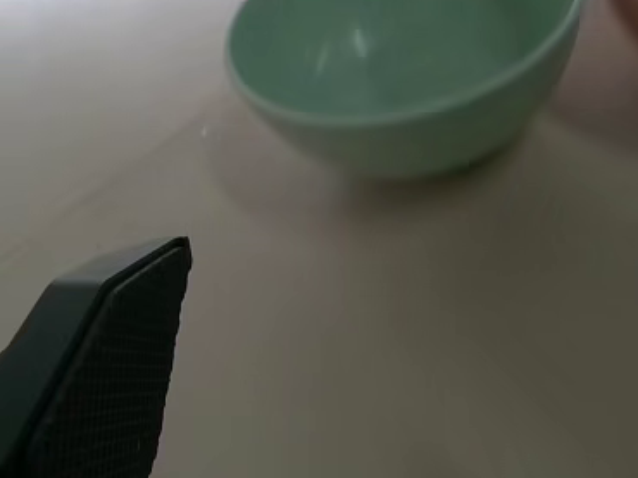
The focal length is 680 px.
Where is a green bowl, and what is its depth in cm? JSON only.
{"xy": [402, 47], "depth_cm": 29.1}
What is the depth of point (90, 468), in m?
0.07
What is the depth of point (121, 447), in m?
0.07
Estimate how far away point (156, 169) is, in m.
0.31
